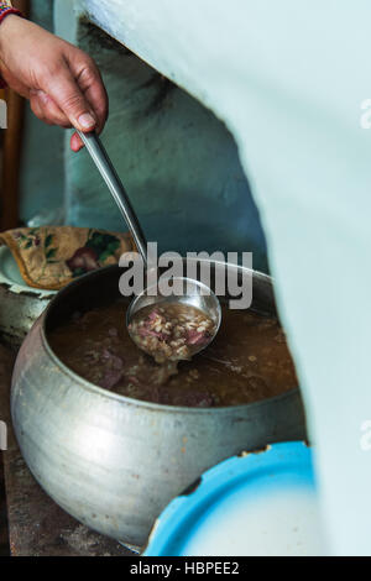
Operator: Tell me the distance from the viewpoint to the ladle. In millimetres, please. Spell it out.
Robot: Nine hundred eighty-five millimetres
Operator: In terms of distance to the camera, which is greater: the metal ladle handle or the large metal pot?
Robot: The metal ladle handle
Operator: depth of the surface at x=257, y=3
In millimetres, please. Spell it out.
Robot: Five hundred seventy-nine millimetres
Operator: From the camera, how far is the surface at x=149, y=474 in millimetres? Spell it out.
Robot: Seven hundred forty-three millimetres
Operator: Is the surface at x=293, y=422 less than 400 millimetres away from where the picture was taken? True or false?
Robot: False
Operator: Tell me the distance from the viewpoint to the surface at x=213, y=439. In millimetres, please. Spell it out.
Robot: Seven hundred forty millimetres
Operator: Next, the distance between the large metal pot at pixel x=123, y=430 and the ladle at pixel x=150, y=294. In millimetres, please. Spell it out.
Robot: Two hundred sixty-nine millimetres
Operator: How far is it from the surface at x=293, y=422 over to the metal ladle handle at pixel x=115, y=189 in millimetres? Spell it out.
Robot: Three hundred twenty millimetres
